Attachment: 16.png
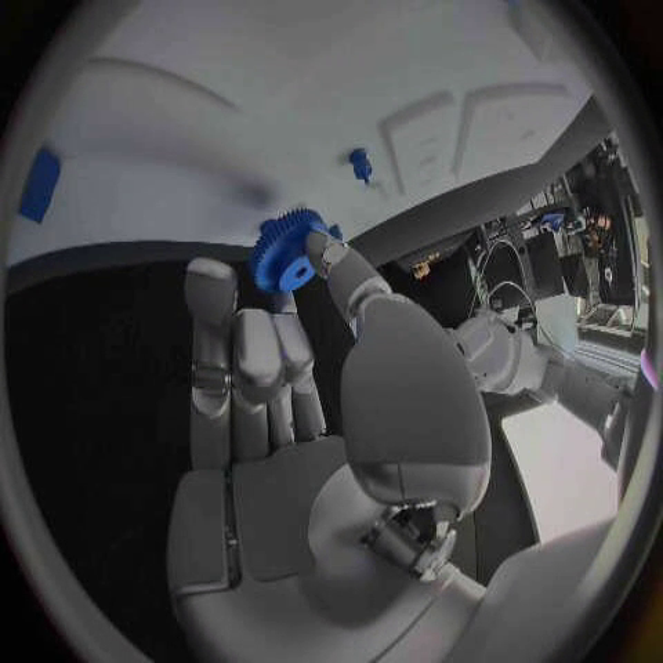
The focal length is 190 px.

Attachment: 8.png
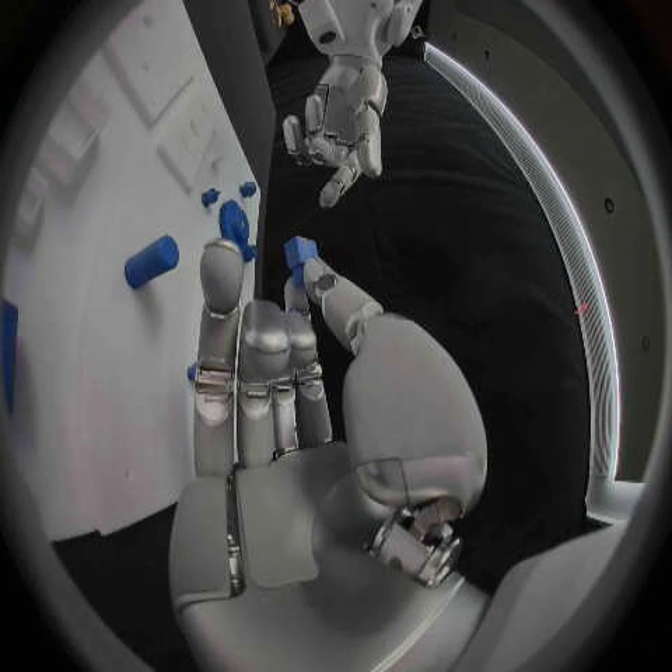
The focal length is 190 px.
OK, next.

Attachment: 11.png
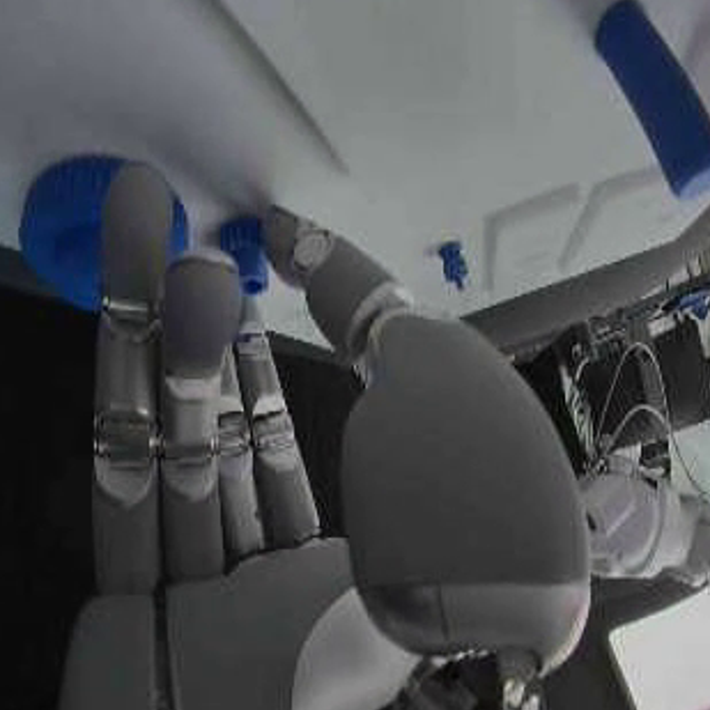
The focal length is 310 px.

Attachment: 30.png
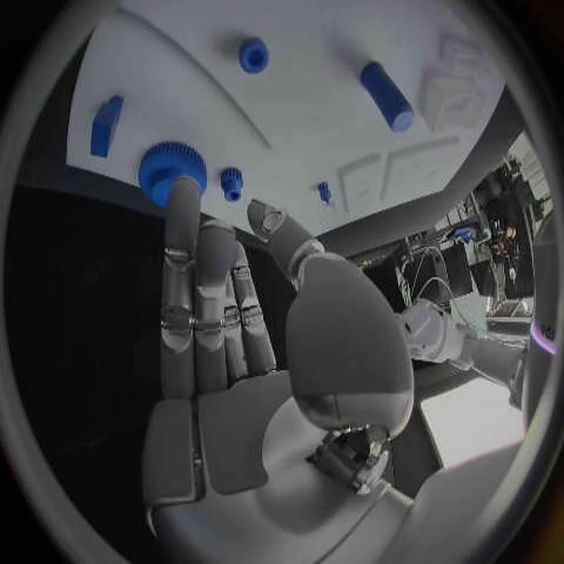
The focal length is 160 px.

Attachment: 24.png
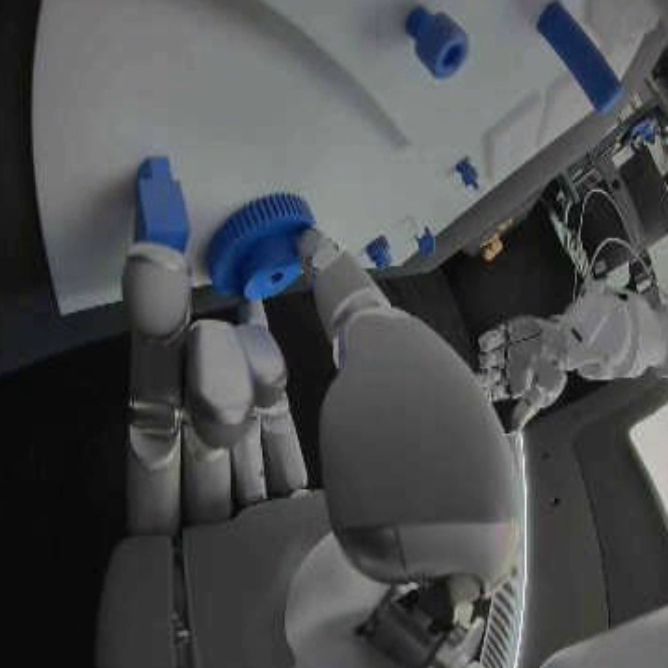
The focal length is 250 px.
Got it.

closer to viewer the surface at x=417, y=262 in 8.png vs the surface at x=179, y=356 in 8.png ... The surface at x=179, y=356 in 8.png.
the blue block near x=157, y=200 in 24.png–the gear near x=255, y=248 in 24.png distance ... 5.9 cm.
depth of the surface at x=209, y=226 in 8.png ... 18.1 cm.
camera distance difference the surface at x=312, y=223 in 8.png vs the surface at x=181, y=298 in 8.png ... 70.2 cm.
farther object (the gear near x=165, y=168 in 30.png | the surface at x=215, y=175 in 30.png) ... The surface at x=215, y=175 in 30.png.
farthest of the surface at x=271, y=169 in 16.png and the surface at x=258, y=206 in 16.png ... The surface at x=258, y=206 in 16.png.
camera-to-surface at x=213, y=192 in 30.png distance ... 15.3 cm.
